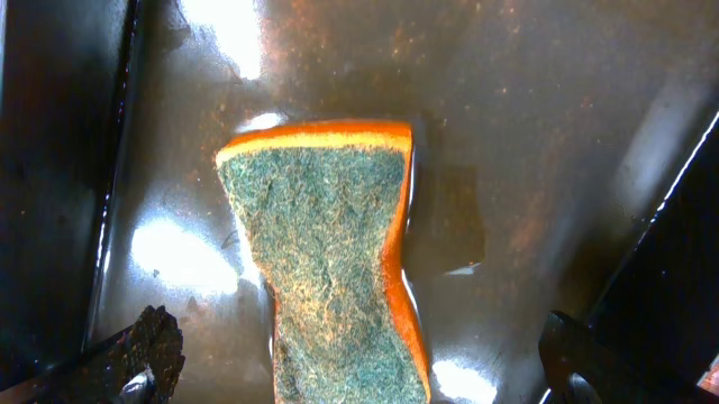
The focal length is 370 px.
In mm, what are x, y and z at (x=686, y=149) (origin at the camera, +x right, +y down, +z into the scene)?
(100, -16, 111)

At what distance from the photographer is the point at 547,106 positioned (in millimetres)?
114

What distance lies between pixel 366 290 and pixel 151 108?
92mm

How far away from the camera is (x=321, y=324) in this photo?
4.25 inches

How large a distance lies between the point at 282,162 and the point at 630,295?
11.7 cm

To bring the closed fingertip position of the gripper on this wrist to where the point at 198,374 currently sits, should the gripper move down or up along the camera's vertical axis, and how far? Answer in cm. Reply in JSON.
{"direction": "down", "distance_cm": 3.6}

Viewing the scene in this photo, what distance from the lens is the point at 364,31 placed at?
4.40 inches

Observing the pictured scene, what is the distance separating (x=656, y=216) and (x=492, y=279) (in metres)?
0.055

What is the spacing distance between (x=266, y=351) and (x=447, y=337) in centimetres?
6.9

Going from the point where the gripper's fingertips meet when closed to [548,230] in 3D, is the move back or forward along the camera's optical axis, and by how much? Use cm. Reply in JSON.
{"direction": "forward", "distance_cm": 2.8}

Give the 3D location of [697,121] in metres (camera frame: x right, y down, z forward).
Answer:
(0.101, -0.025, 0.109)

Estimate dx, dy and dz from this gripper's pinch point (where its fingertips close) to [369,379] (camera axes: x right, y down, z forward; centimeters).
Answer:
(0.3, 2.2, 1.8)

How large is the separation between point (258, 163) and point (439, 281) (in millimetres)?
75

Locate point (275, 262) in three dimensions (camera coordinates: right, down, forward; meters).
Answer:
(-0.025, 0.017, 0.105)

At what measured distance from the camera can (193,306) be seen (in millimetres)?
137

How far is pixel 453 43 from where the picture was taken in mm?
112

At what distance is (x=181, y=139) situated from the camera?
121 mm

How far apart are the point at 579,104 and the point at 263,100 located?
99 mm

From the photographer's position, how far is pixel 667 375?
0.206 feet

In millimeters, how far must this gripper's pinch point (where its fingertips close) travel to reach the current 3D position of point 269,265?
32

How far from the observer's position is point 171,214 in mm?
128

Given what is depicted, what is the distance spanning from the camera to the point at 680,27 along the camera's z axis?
10.5 centimetres
